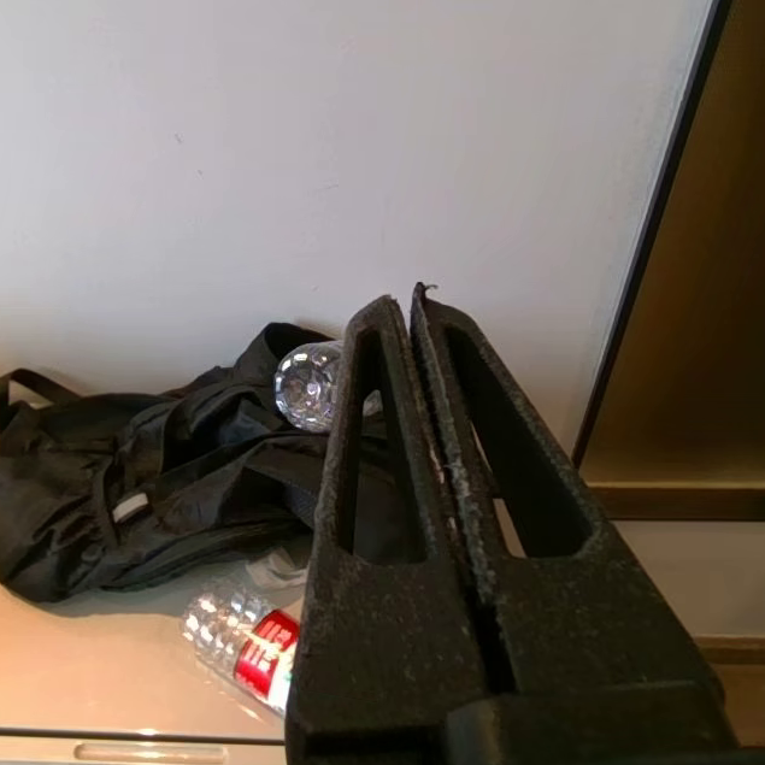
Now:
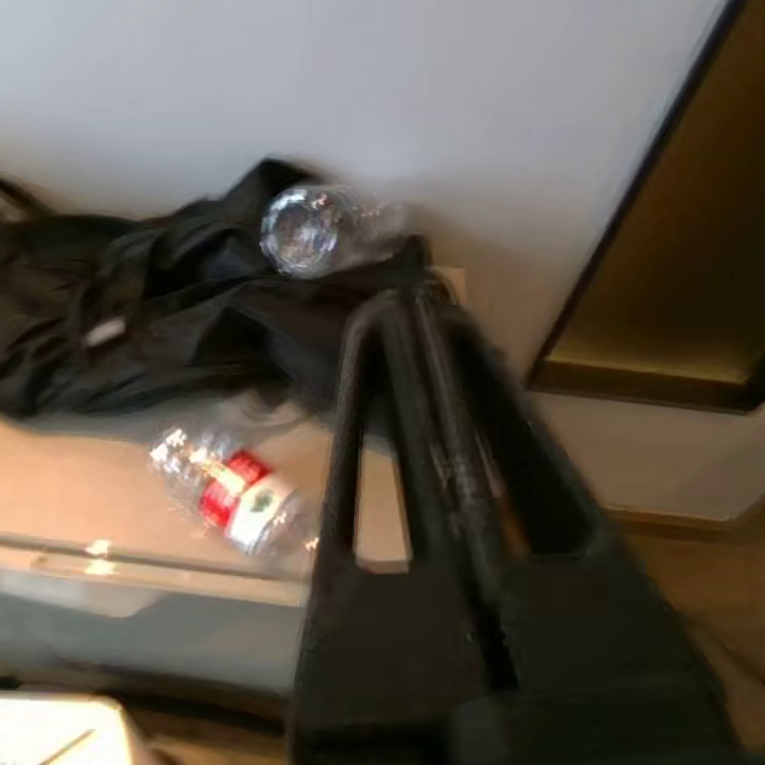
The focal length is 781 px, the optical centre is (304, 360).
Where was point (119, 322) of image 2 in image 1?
[143, 495]
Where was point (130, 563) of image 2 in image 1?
[170, 742]
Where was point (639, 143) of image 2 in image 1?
[620, 269]
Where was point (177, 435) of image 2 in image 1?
[208, 602]
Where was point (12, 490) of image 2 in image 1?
[47, 679]
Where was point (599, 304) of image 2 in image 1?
[615, 425]
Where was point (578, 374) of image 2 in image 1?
[609, 498]
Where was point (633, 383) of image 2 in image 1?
[667, 501]
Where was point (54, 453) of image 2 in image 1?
[88, 635]
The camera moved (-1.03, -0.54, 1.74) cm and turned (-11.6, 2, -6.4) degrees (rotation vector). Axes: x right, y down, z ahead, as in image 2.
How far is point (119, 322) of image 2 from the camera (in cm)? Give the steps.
Match in image 1: (143, 495)
Lens distortion: small
With the camera's turn undone = (143, 495) rotated by (11.6, -2, 6.4) degrees = (111, 316)
Shift in x = 111 - 119 = -8 px, too small to triangulate
Depth ≈ 61.4 cm
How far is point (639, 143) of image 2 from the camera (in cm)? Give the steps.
Match in image 1: (620, 269)
Lens distortion: small
With the camera's turn undone = (620, 269) rotated by (11.6, -2, 6.4) degrees = (618, 141)
Shift in x = 618 - 639 = -21 px
Pixels from centre = 618 - 304 = 314 px
Depth = (focal length * move right - pixels from centre * move ahead) / shift = (781 * (-1.03) - 314 * 1.74) / (-21) = (-804.43 - 546.36) / (-21) = -1350.79 / (-21) = 64.3 cm
